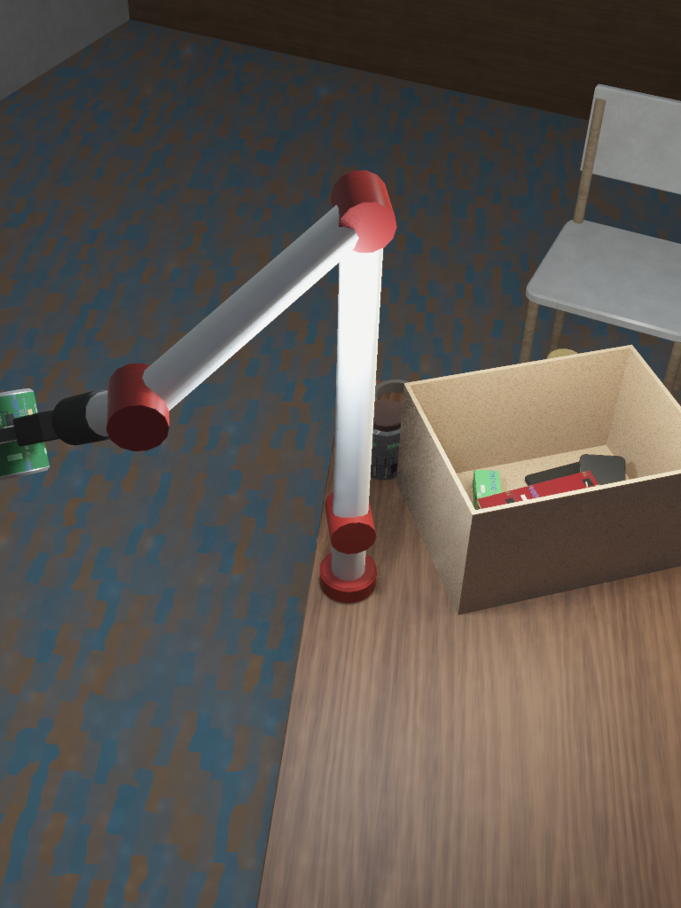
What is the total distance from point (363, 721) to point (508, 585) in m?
0.312

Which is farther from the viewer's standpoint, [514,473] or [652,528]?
[514,473]

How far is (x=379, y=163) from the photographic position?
429.2 centimetres

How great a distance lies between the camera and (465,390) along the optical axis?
5.952ft

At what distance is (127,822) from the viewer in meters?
2.263

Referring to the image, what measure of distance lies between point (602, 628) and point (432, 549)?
0.945 feet

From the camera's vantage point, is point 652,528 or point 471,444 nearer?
point 652,528

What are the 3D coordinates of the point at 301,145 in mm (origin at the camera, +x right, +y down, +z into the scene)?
(-154, -1205, 4383)

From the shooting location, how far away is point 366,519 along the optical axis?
162.6cm

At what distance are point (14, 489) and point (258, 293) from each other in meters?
1.884

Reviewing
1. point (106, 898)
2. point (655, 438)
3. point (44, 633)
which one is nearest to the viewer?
point (655, 438)

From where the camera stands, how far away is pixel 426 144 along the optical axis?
14.487ft

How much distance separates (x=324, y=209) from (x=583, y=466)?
93.55 inches

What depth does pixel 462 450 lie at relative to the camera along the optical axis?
1.905m

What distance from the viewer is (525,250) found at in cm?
386.2

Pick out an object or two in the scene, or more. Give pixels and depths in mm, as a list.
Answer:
- jar (386,439): 1856 mm

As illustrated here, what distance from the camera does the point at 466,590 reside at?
1679mm

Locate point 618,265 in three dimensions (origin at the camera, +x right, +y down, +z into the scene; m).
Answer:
(0.736, -0.499, 2.968)
